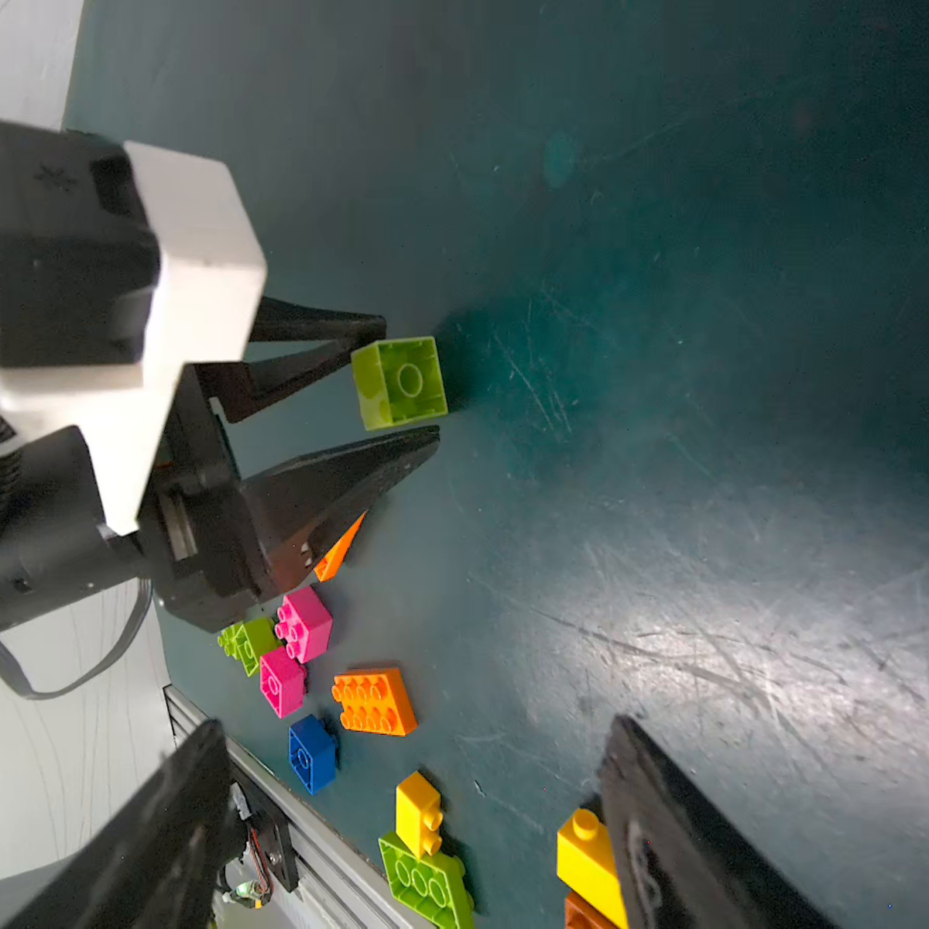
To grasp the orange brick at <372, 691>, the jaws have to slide left.
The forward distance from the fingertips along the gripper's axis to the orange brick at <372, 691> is 14.4 cm.
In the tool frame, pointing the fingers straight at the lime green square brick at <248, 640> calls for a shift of 12.5 cm to the left and 21.6 cm down.
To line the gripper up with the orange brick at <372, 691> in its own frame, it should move 2.0 cm to the left and 15.5 cm down.
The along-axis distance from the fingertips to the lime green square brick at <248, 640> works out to 24.0 cm.
